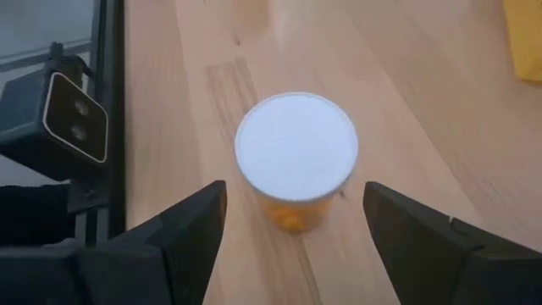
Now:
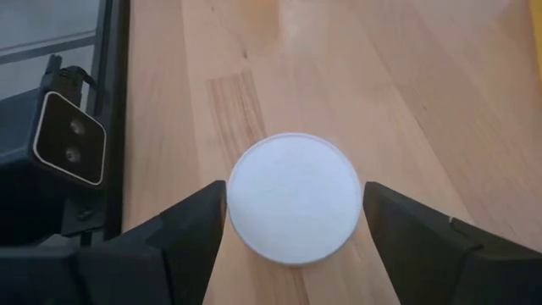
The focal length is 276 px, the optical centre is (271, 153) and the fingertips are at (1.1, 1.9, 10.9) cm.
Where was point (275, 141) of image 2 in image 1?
[272, 101]
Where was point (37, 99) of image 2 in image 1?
[44, 78]
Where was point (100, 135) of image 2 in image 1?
[102, 117]
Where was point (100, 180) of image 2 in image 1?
[104, 159]
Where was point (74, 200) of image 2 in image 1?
[79, 180]
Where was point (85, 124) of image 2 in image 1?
[88, 106]
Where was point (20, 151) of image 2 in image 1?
[29, 125]
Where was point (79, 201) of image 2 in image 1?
[84, 180]
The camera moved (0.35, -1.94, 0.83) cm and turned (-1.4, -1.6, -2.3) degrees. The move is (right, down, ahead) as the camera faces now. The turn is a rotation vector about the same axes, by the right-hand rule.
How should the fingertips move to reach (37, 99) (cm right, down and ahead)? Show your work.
In image 1: (44, 78)
Lens distortion: small
With the camera's turn undone = (44, 78) rotated by (1.4, 1.6, 2.3) degrees = (58, 64)
Parallax in y = 64 - 99 = -35 px
Pixels from centre = 64 - 153 = -89 px
Depth = (focal length · move down - pixels from centre · move ahead) / parallax = (276 · (-1.94) - (-89) · 0.83) / (-35) = (-535.44 - (-73.87)) / (-35) = -461.57 / (-35) = 13.2 cm
Right of the camera ≈ -11.4 cm
Down from the camera ≈ -2.6 cm
Offset = (right, down, depth) - fingertips = (-11.4, -2.6, 13.2) - (1.1, 1.9, 10.9) = (-12.5, -4.5, 2.3) cm
Is that point where the fingertips would close? no
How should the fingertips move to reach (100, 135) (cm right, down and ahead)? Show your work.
In image 1: (102, 117)
Lens distortion: small
With the camera's turn undone = (102, 117) rotated by (1.4, 1.6, 2.3) degrees = (113, 104)
Parallax in y = 104 - 135 = -31 px
Pixels from centre = 104 - 153 = -49 px
Depth = (focal length · move down - pixels from centre · move ahead) / parallax = (276 · (-1.94) - (-49) · 0.83) / (-31) = (-535.44 - (-40.67)) / (-31) = -494.77 / (-31) = 16.0 cm
Right of the camera ≈ -10.1 cm
Down from the camera ≈ -1.1 cm
Offset = (right, down, depth) - fingertips = (-10.1, -1.1, 16.0) - (1.1, 1.9, 10.9) = (-11.2, -3.0, 5.1) cm
Is that point where the fingertips would close? no
